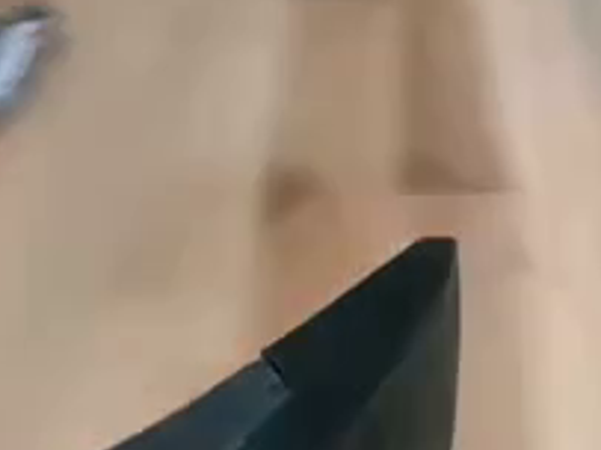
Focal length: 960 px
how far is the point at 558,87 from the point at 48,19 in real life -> 18.7 centimetres
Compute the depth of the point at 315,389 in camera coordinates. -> 7.3 centimetres
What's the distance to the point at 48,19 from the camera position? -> 37.4 centimetres
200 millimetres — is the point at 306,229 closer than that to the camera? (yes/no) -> no
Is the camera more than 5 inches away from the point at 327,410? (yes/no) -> no
